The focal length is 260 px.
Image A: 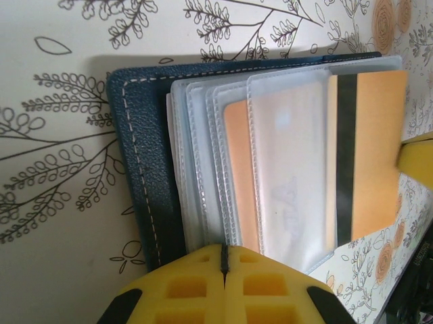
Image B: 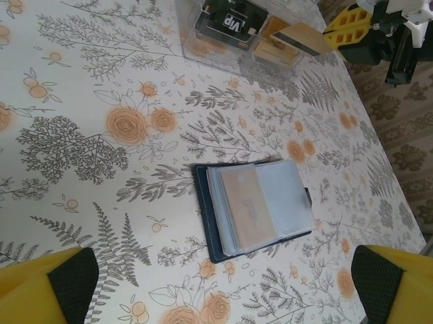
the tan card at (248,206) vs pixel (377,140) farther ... Pixel (377,140).
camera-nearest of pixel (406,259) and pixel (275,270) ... Pixel (406,259).
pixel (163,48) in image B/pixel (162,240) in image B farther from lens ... Pixel (163,48) in image B.
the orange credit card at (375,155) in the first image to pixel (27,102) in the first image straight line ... 5.6 in.
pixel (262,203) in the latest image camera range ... 12.1 in.
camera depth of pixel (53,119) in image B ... 8.8 in.
